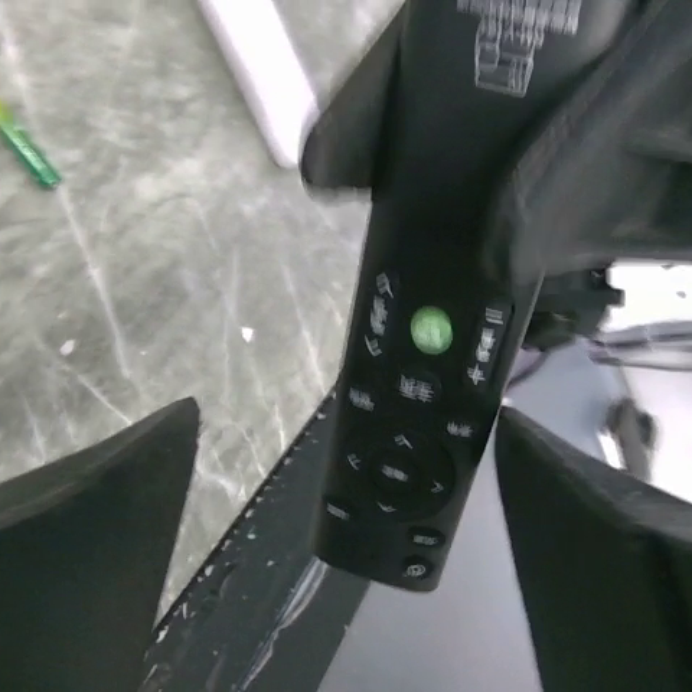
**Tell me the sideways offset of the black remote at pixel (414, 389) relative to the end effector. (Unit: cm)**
right by 1.6

